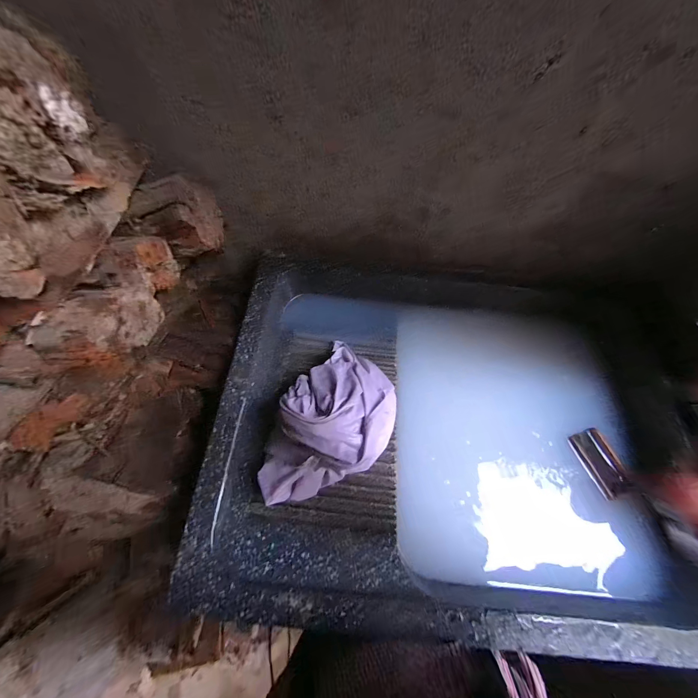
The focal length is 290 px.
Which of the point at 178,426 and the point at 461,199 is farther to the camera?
the point at 178,426

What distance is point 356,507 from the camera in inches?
17.52

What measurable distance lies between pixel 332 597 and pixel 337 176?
0.588 metres

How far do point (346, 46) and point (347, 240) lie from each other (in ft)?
0.958

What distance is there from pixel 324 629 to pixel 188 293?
0.521 m

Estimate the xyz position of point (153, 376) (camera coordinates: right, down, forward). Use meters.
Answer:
(-0.336, 0.047, 0.505)

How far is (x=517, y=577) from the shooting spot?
54.7 cm

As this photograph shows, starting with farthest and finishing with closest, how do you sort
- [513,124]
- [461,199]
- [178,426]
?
[178,426]
[461,199]
[513,124]

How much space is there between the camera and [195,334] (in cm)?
52.3

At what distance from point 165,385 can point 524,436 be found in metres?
0.728

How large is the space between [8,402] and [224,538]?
30.0 cm

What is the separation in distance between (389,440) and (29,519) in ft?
1.883

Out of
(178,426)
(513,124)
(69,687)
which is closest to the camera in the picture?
(513,124)

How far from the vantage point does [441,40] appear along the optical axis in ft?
0.990

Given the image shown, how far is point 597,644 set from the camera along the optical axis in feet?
1.191

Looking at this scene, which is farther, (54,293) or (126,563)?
(126,563)

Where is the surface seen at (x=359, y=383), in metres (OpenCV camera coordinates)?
(0.017, 0.055, 0.467)

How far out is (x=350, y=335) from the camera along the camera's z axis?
64.9cm

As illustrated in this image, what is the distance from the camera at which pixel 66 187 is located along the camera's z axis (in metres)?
0.278

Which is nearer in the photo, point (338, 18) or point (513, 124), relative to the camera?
point (338, 18)

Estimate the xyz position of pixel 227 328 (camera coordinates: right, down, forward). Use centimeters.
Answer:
(-24.4, -4.1, 59.2)

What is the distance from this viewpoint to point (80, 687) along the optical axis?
25.27 inches

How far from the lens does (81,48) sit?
0.326 meters
